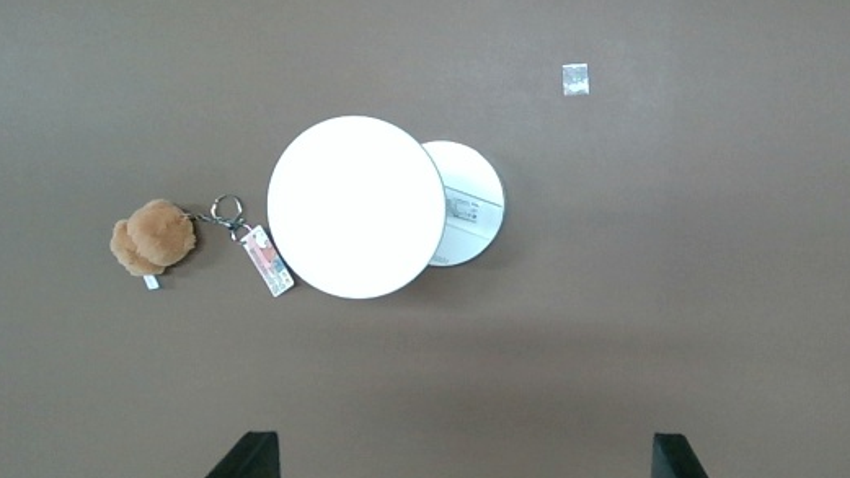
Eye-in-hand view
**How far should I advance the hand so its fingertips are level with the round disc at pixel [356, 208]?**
24.4 centimeters or so.

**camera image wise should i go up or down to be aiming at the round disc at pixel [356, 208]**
Shift up.

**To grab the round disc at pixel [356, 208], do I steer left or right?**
Looks like left.

